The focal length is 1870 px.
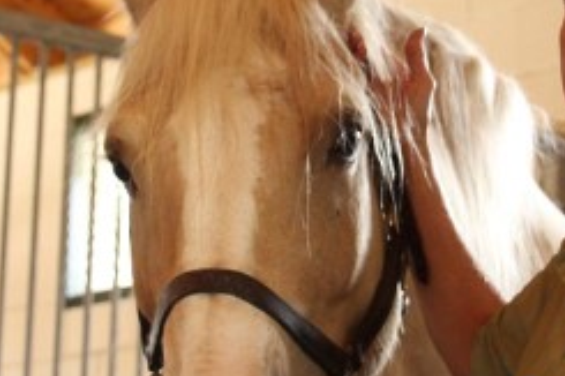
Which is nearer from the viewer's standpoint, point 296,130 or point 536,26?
point 296,130

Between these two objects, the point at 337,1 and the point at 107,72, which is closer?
the point at 337,1

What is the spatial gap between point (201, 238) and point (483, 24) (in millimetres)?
3268

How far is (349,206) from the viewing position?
2.03 metres

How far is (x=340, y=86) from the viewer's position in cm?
201

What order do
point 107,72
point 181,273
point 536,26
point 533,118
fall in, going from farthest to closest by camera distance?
point 107,72
point 536,26
point 533,118
point 181,273

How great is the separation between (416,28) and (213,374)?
23.9 inches

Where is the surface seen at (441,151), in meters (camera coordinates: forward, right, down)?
(2.25, 0.19, -0.04)

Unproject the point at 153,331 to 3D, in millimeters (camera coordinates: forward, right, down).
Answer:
(1933, -133, 147)

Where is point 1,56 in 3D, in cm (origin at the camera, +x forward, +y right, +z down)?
(728, -109, -51)

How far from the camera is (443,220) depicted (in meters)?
2.17

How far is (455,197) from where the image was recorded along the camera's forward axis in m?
2.26

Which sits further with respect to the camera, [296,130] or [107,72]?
[107,72]

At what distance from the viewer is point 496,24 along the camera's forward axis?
16.4 ft

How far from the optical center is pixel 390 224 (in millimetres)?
2124

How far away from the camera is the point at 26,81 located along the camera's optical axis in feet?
23.1

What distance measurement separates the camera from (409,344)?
229 centimetres

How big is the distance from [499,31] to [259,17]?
3.02 m

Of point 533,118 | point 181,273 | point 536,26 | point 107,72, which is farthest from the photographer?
point 107,72

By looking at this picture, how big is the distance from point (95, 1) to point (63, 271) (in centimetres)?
274

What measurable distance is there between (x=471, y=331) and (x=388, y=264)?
0.12 m

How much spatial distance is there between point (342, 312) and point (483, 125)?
1.43 feet

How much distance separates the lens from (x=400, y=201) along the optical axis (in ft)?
7.07
